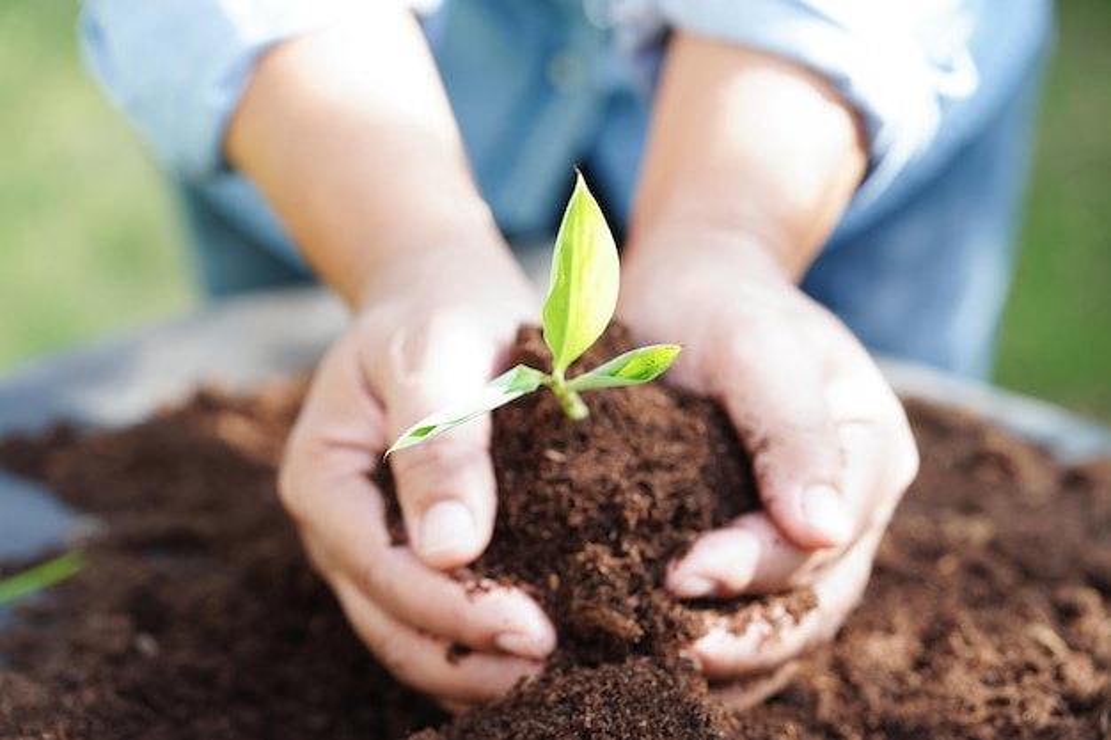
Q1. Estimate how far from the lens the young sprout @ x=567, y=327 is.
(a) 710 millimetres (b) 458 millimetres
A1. b

